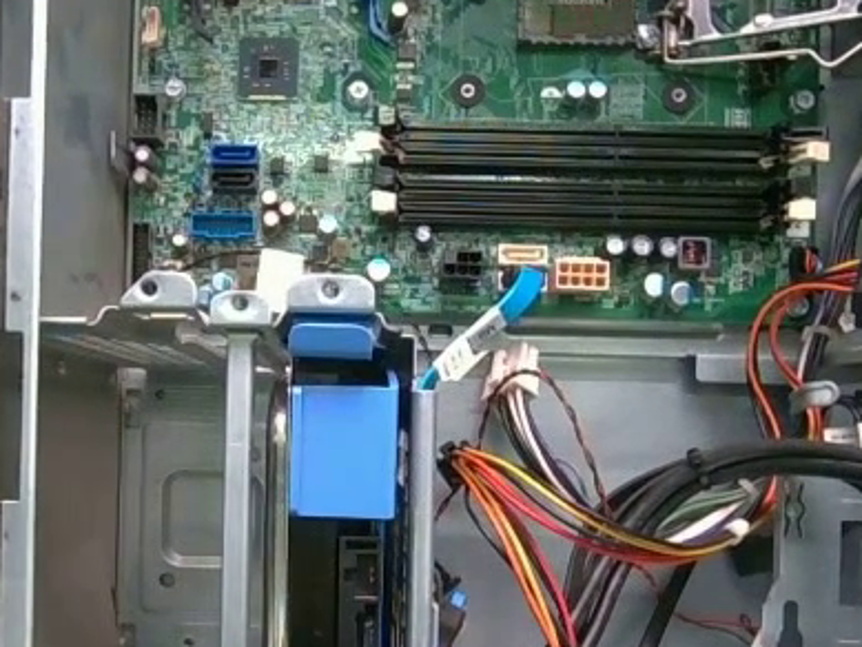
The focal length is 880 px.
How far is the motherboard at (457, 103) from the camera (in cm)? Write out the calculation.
True size ~ 24.2 cm
Edge pixels: (136, 103), (821, 103)
Apparent size = 821 - 136 = 685 px
Distance = focal length * true size / apparent size = 880 * 24.2 / 685 = 31.1 cm
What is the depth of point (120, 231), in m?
0.311
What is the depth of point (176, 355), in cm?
25.6
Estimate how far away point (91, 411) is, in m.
0.289
